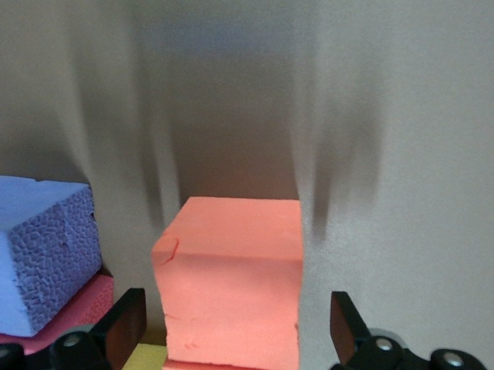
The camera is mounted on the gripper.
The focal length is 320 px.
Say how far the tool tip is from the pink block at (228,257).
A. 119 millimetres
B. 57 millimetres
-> B.
